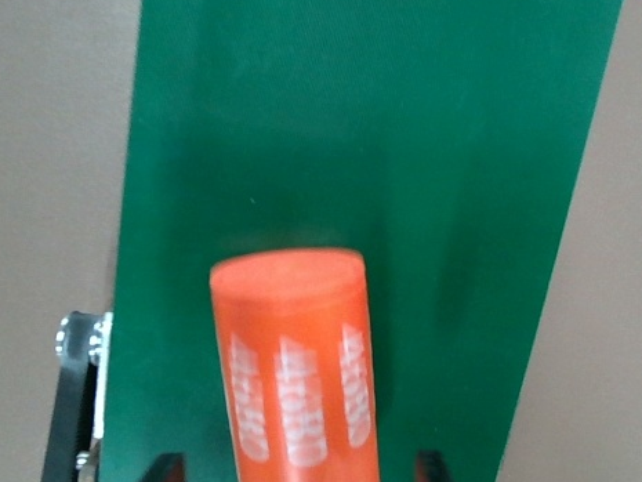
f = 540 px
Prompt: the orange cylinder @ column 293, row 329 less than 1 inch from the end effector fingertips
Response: No.

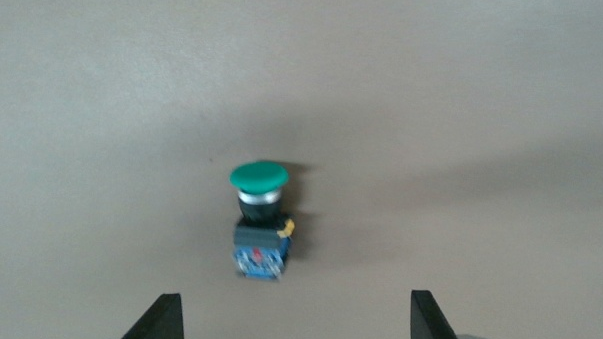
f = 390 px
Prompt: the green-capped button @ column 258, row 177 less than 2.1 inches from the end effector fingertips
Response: No.

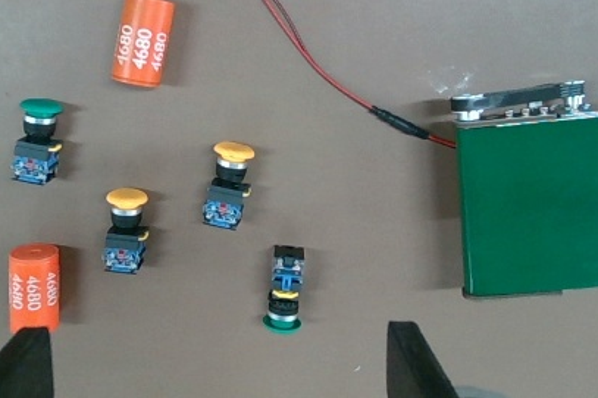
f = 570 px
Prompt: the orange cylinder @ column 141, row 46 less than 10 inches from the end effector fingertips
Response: No.

